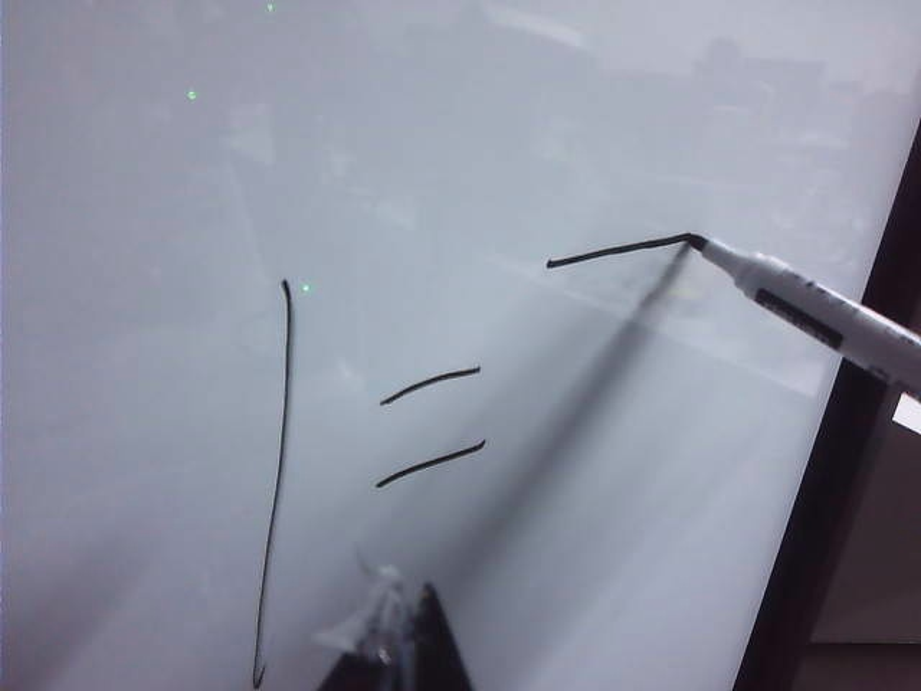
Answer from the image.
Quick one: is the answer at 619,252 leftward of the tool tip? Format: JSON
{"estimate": false}

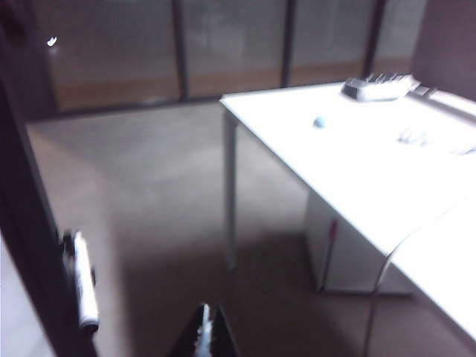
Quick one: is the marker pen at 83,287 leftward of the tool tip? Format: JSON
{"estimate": true}

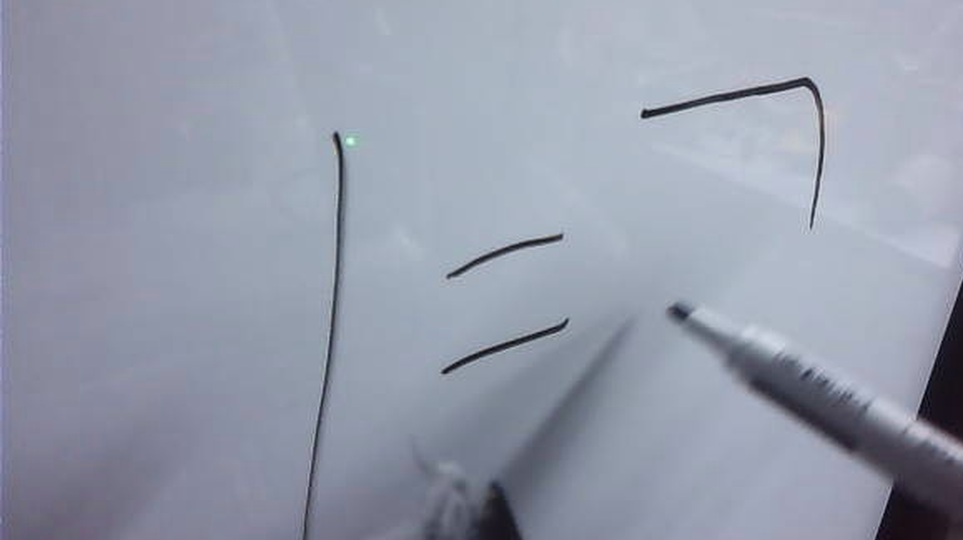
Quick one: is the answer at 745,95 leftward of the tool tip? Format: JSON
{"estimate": false}

